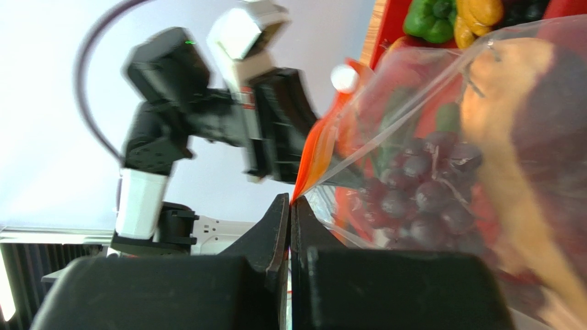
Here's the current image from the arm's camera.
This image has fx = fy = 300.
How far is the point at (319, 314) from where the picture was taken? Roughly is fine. 1 inch
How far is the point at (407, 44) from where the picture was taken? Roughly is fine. 17 inches
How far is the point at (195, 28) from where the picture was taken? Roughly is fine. 27 inches
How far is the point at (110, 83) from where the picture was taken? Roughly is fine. 28 inches
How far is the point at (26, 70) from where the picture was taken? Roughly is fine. 26 inches
